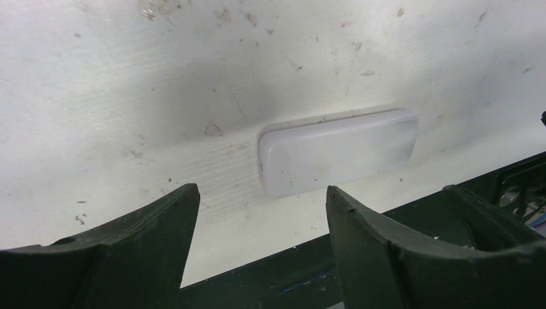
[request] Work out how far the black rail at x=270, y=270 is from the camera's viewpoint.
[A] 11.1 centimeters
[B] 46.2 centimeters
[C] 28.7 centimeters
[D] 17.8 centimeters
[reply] [C]
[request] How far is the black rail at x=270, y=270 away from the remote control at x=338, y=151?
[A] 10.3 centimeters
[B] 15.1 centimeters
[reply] [B]
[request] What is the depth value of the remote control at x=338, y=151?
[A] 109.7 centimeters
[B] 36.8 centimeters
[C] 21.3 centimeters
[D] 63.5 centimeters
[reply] [C]
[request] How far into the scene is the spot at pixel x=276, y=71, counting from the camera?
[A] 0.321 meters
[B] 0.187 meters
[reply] [B]
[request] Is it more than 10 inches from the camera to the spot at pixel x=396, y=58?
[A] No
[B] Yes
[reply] [A]
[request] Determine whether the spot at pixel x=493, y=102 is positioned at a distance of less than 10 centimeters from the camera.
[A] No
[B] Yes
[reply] [A]
